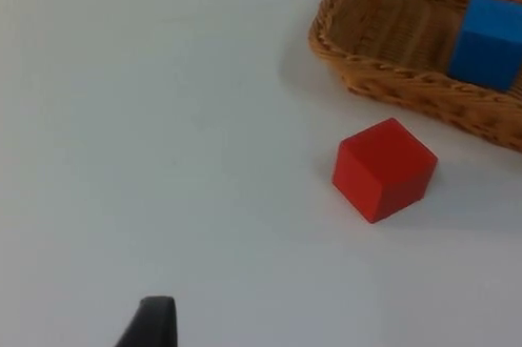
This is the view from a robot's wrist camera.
Input: If a crop mistakenly cut the wicker basket at (388, 21) out of the photo, which half was kept, left or right?
Output: left
Input: If you numbered the red cube at (383, 169) and the blue cube at (488, 54) from right to left, which would get number 1: the red cube at (383, 169) or the blue cube at (488, 54)?
Output: the blue cube
Input: If air were blown at the wicker basket at (388, 21) from the outside inward toward the photo's middle, which way would the wicker basket at (388, 21) be pushed, right or left?
Output: left
Input: If a vertical line swept across the image from right to left, which would it hit last: the red cube at (383, 169) or the blue cube at (488, 54)?
Output: the red cube
